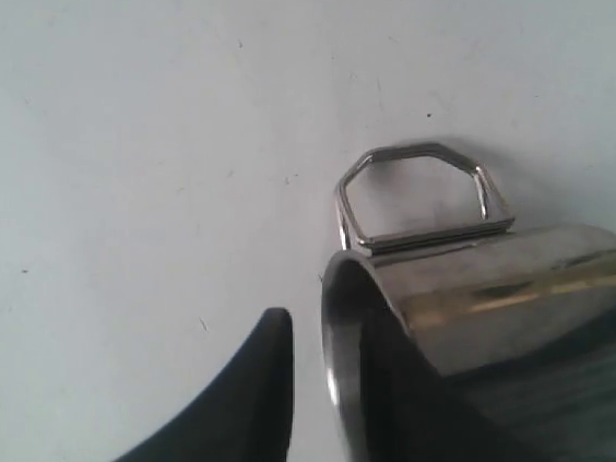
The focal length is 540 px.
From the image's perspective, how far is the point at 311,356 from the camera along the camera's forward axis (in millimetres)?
187

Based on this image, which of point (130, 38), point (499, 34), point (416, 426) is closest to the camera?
point (416, 426)

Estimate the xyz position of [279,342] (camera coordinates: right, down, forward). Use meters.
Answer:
(-0.006, 0.022, 0.109)

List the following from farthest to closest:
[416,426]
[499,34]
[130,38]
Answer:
[499,34] > [130,38] > [416,426]

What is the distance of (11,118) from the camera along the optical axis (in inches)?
6.30

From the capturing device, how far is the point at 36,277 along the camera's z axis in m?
0.166

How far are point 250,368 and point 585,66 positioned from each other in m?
0.179

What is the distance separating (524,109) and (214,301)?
0.430 ft

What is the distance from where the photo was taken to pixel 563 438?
0.119 metres

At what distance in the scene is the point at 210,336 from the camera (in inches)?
7.05

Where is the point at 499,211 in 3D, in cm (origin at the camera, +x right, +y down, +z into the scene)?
(7.0, -0.7, 19.5)

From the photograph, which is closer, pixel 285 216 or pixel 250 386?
pixel 250 386

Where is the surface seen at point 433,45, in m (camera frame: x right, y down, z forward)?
(0.044, -0.065, 0.186)

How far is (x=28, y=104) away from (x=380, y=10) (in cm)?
11.5

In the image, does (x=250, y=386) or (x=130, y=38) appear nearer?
(x=250, y=386)

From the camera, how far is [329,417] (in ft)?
0.627

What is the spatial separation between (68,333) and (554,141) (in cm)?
18.1

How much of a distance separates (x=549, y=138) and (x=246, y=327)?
0.149m

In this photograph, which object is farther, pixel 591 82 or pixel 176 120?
pixel 591 82

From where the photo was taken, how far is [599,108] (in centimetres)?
20.3

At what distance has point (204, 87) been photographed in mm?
171

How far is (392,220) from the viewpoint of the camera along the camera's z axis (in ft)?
0.620

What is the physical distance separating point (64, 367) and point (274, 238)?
0.075 metres
